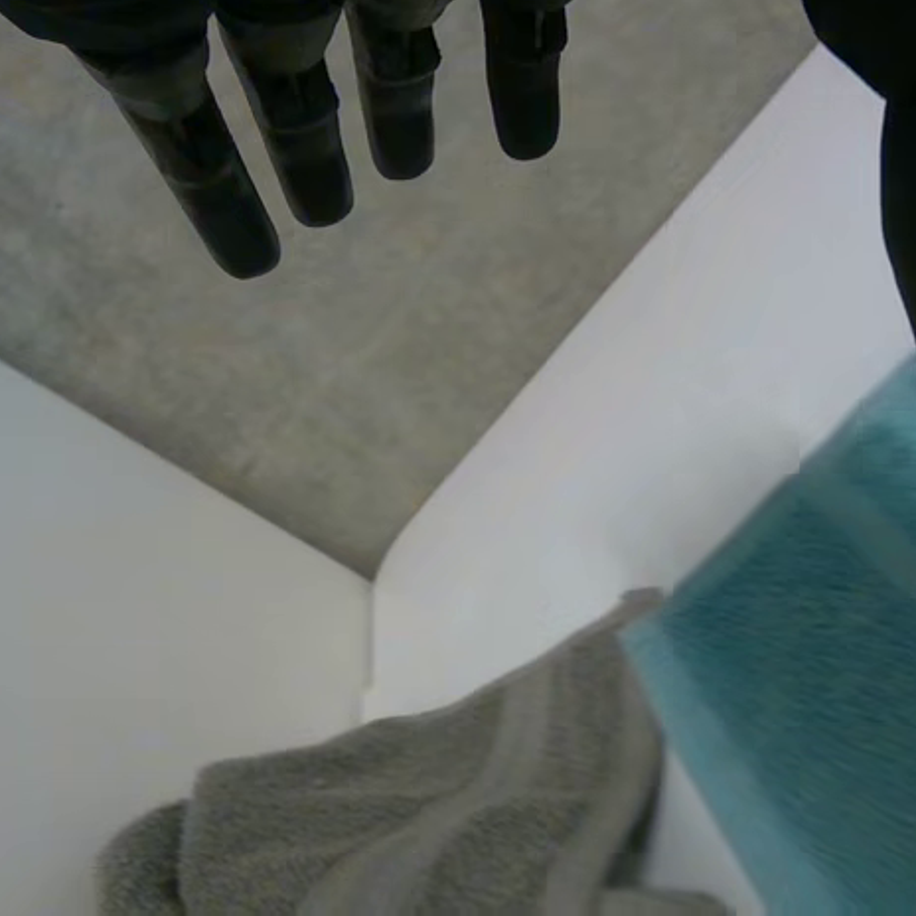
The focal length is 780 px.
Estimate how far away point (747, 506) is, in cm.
33.2
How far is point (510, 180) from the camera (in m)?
0.588
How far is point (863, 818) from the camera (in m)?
0.208
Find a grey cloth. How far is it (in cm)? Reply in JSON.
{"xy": [500, 802], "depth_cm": 28.8}
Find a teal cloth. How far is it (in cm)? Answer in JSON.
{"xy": [913, 693], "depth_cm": 21.7}
